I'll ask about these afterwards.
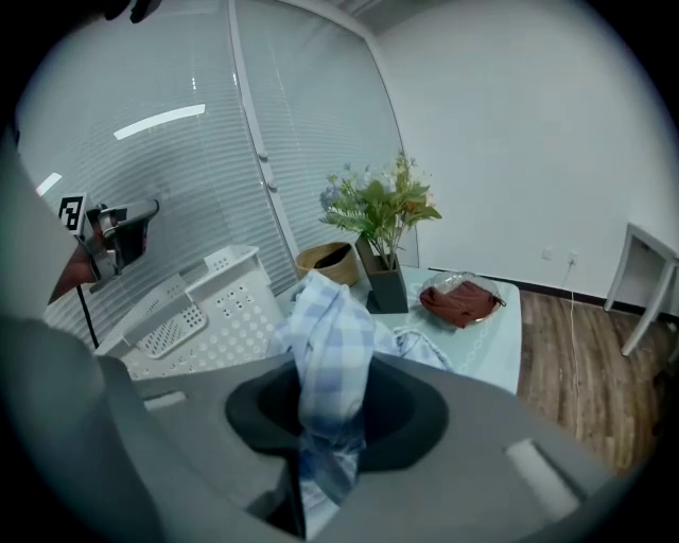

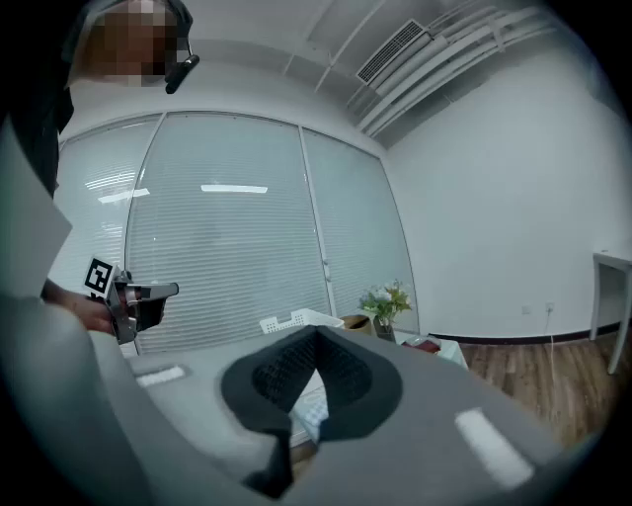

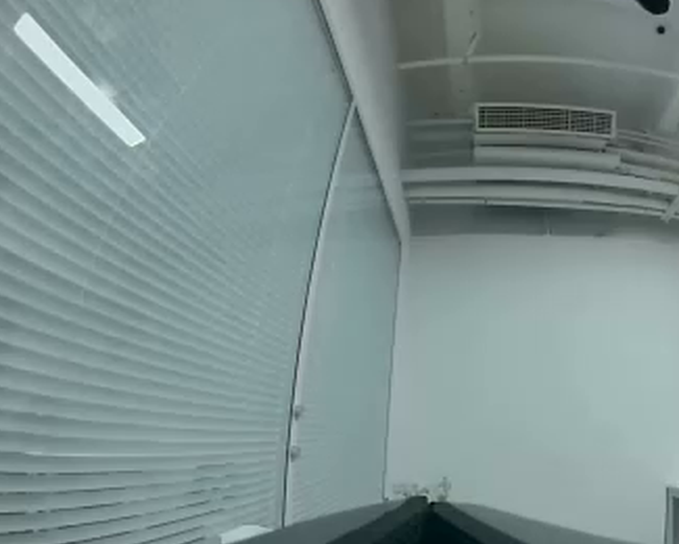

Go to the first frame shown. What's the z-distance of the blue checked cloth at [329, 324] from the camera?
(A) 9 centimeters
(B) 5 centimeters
A
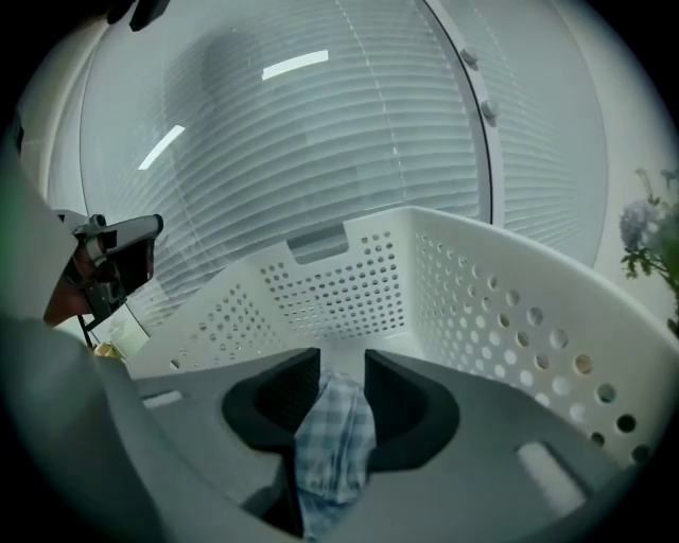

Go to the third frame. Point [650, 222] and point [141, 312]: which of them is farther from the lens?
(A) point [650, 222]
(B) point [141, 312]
A
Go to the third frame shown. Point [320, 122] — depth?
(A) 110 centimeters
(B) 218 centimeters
A
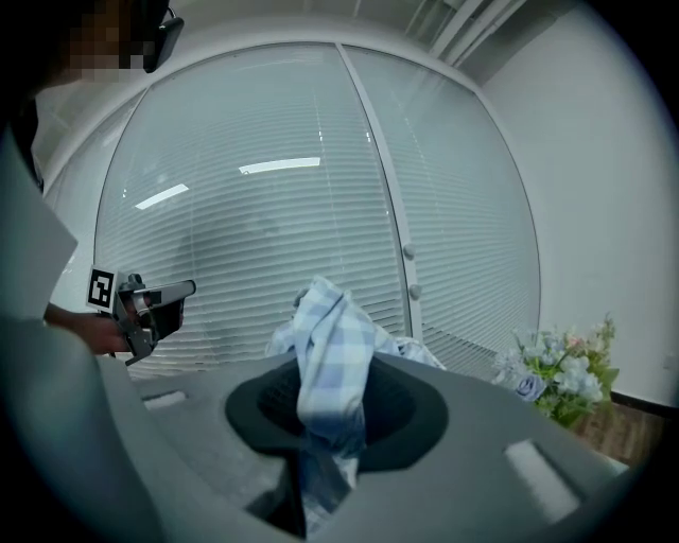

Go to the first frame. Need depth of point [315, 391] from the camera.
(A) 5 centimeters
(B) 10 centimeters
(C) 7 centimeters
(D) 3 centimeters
C
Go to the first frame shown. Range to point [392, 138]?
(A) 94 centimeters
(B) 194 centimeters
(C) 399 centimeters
A
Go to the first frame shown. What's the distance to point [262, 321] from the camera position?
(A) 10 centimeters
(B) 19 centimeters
B
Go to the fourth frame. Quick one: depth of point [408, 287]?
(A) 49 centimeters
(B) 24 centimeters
B
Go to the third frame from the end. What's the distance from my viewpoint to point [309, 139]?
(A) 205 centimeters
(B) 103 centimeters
B
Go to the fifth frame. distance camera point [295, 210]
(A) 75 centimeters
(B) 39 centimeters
B
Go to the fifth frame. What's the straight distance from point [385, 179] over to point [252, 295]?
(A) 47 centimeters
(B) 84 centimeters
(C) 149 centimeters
A
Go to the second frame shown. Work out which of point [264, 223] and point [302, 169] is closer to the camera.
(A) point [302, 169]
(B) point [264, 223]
B
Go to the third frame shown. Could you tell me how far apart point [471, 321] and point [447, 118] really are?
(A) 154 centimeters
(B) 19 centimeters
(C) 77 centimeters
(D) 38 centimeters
A
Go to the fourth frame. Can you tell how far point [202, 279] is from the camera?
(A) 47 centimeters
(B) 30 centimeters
B
